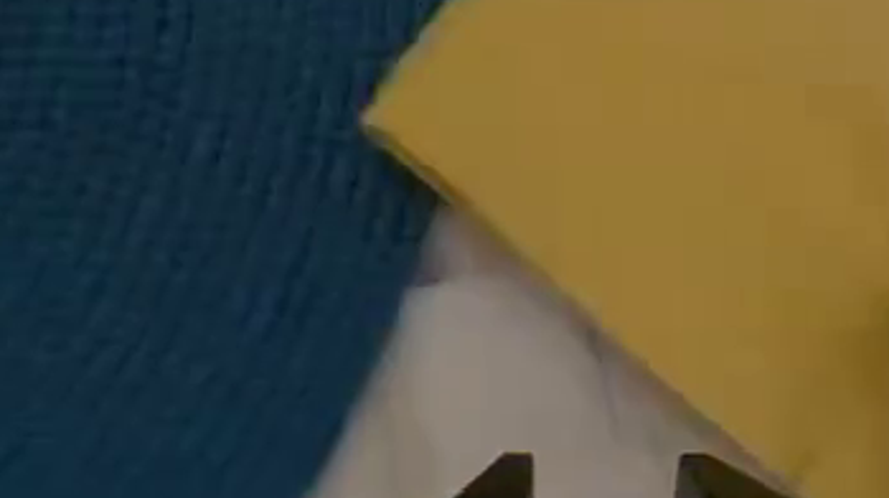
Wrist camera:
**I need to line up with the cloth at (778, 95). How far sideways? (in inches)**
Right: 1.5 in

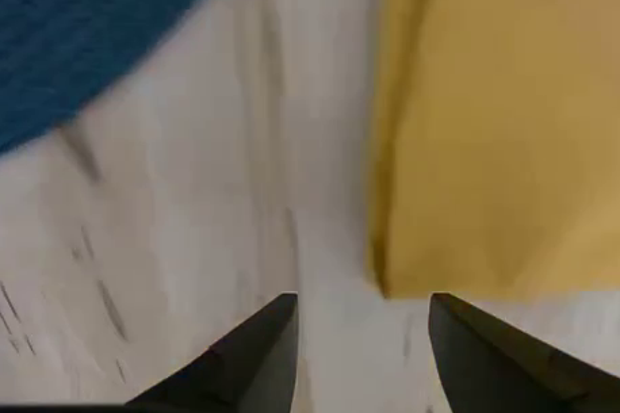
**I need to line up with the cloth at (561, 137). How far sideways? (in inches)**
Right: 2.6 in

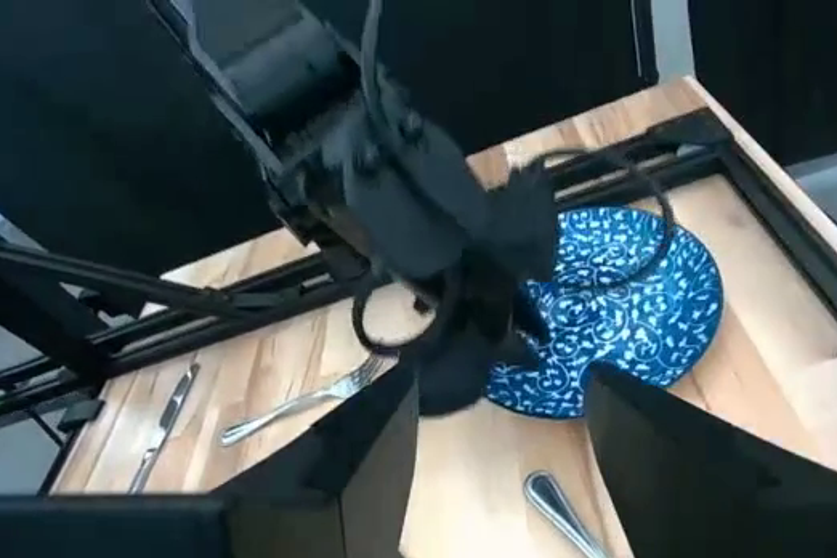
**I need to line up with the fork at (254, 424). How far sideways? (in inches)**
Left: 7.9 in

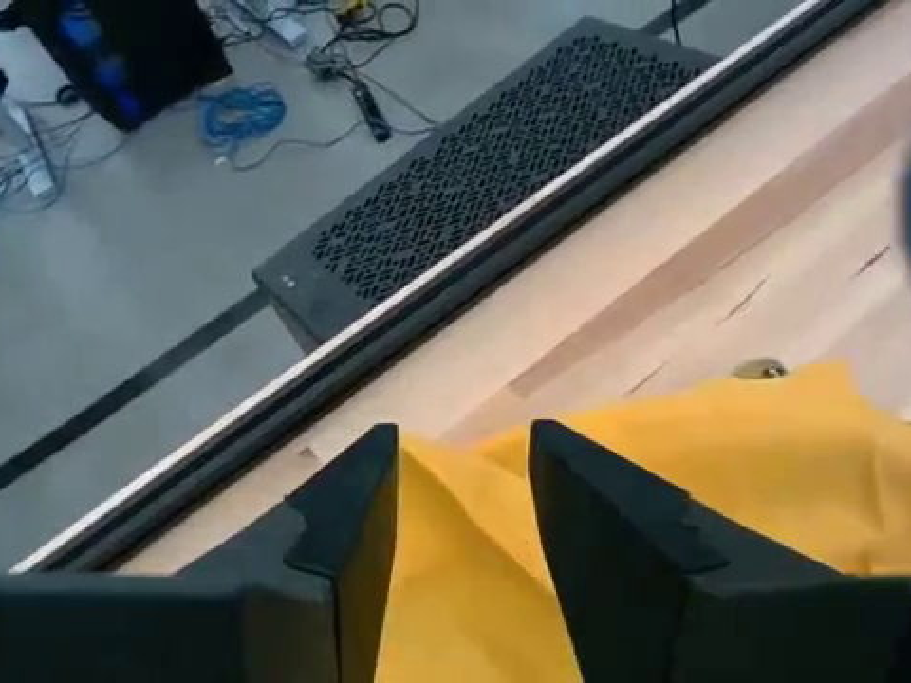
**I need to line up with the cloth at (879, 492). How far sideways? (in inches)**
Right: 7.1 in

